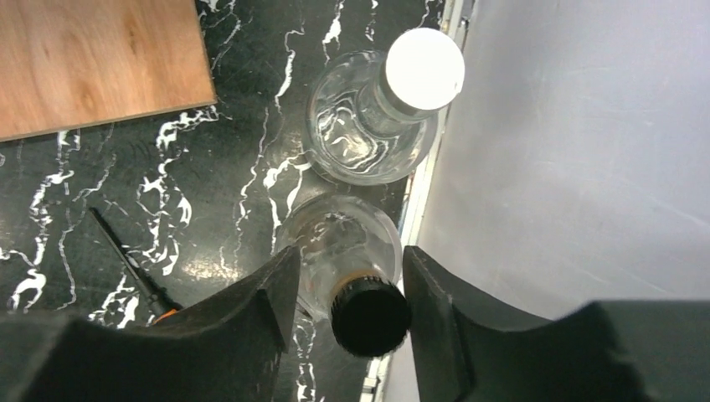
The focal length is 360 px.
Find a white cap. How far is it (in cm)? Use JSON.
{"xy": [423, 59], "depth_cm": 14.3}
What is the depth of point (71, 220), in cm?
33.9
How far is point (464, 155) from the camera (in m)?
0.340
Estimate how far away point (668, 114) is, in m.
0.148
